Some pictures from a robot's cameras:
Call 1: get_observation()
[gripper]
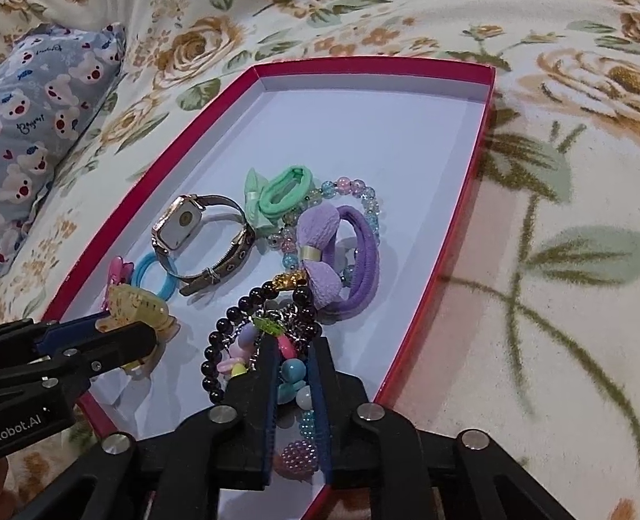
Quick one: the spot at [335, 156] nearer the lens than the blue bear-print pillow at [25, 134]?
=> Yes.
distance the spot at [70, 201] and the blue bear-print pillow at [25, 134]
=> Around 8.3 inches.
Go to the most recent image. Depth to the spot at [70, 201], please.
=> Around 15.4 inches.
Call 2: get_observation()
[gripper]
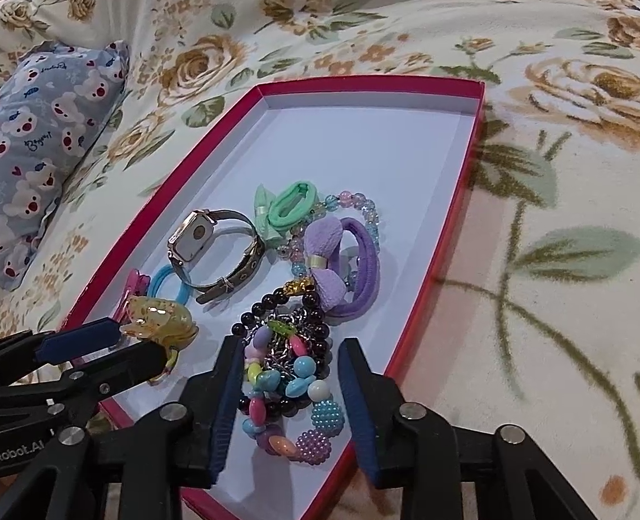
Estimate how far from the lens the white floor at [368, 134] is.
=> Around 9.5 inches.
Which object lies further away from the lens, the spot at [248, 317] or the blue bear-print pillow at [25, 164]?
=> The blue bear-print pillow at [25, 164].
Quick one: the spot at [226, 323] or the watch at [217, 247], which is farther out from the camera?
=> The watch at [217, 247].
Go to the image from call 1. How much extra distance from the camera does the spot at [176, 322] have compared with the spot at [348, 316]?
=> Around 1.0 inches.
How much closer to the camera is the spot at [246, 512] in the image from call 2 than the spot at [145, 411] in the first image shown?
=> 1.2 inches.
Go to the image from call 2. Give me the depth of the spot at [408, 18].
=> Around 12.8 inches.
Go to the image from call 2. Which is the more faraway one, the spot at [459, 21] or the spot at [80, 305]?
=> The spot at [459, 21].
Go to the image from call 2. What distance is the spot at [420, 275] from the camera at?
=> Around 6.5 inches.
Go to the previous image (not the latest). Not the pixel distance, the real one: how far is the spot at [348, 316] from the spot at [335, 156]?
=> Around 4.2 inches.
